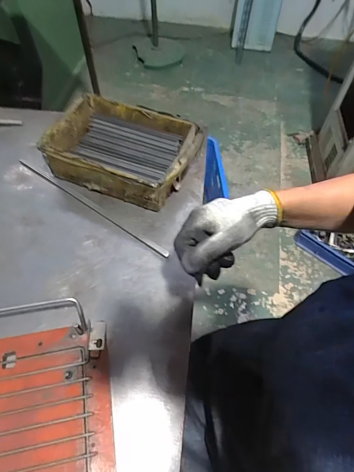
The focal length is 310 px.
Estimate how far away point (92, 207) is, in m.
0.55
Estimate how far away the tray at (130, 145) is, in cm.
58.5
